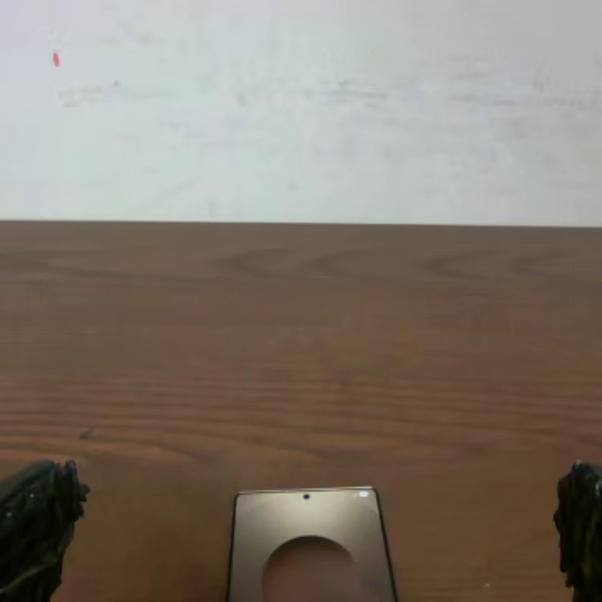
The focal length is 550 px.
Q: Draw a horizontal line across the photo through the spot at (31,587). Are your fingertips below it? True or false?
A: false
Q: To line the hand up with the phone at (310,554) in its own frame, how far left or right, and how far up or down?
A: left by 0.2 inches, down by 6.1 inches
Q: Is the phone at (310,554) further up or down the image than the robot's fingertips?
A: down
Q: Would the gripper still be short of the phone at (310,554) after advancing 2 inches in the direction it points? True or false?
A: true
